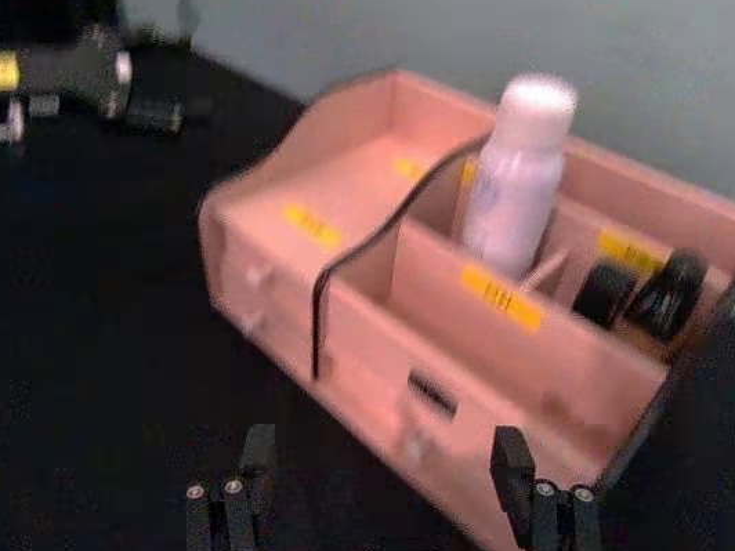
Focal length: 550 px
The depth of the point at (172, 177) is 20.9 in.
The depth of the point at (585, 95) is 17.7 in.
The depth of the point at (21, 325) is 14.8 in.
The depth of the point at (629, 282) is 10.4 in.
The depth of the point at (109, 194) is 19.8 in.
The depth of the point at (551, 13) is 17.3 in.
